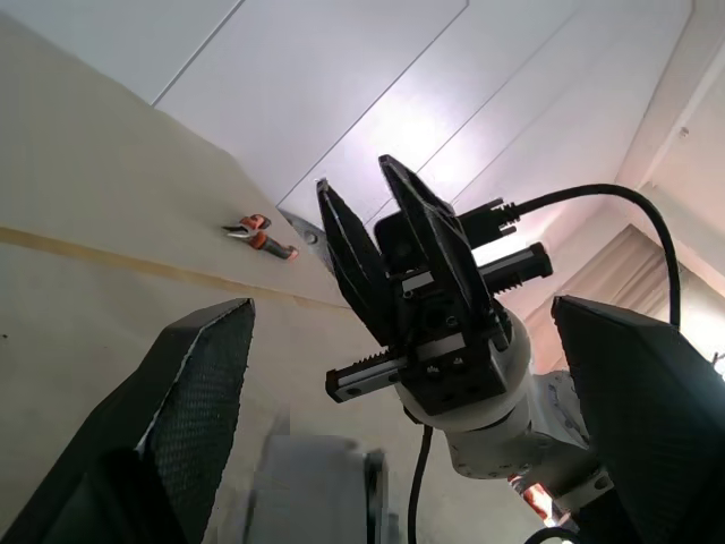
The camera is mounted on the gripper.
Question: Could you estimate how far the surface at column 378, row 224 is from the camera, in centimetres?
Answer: 23.7 centimetres

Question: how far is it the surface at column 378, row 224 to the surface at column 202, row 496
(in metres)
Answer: 0.180 metres

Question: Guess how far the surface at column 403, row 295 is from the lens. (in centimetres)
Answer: 18.6 centimetres

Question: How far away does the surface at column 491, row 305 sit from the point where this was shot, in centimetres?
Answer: 17.2 centimetres

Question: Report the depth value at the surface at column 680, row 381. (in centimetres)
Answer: 6.4 centimetres

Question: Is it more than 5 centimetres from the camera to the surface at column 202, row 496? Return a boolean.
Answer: true

